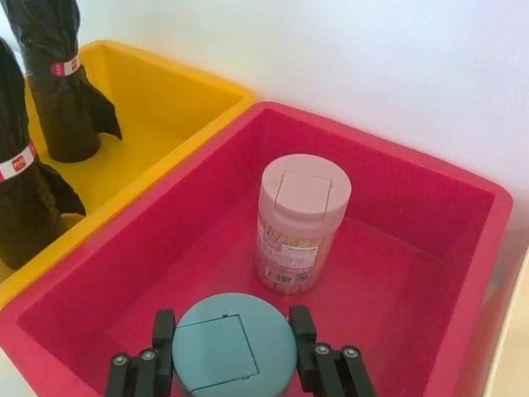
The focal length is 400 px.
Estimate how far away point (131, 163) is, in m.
0.358
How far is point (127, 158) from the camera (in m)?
0.363
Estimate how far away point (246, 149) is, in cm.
29.6
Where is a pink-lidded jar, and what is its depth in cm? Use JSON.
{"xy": [303, 188], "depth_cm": 21.7}
